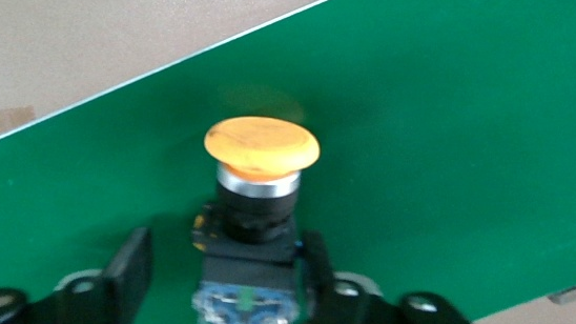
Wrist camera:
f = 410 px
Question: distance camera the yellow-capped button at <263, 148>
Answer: 5.0 in

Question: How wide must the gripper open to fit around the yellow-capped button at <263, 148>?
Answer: 1.4 in

